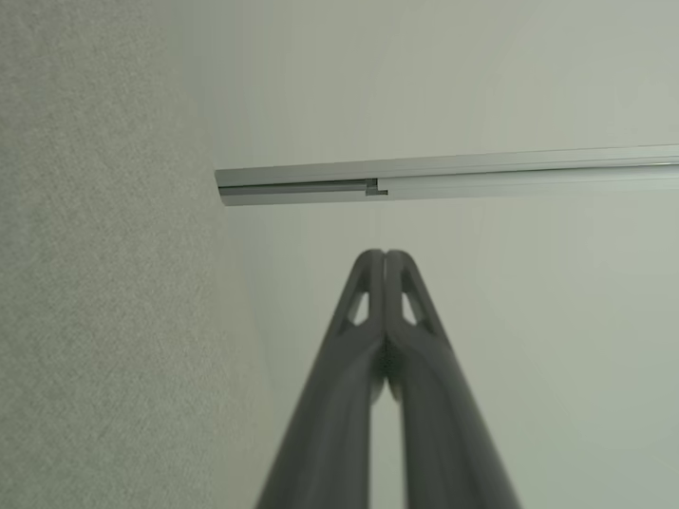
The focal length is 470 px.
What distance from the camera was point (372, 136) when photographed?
2.204 ft

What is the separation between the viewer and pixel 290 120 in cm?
67.8

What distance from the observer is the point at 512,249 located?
73.2 cm

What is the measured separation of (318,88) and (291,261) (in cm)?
29.2

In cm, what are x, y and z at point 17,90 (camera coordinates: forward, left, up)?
(20.0, 13.3, 6.8)

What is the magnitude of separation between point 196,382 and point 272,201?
0.446 m

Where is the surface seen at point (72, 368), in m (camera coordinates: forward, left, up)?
(0.226, 0.121, -0.052)

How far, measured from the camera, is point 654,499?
0.978 m

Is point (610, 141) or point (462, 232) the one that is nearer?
point (610, 141)

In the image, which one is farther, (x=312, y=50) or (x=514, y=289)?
(x=514, y=289)

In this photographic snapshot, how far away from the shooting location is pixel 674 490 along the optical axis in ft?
3.147

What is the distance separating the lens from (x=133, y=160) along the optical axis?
27.9cm

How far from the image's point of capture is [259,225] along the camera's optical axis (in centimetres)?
77.6

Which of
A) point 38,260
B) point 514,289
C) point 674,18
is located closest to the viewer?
point 38,260

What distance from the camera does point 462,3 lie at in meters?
0.571

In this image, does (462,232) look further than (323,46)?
Yes

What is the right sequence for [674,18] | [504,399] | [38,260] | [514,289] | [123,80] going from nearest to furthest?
[38,260] < [123,80] < [674,18] < [514,289] < [504,399]

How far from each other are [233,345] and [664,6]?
66.1cm

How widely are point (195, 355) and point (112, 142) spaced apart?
0.154 meters

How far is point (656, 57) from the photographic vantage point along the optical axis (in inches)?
22.22

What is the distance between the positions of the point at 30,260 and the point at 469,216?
0.613m

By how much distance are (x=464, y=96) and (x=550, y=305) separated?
1.287 ft

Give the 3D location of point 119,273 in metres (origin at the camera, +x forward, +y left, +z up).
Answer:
(0.260, 0.116, -0.009)
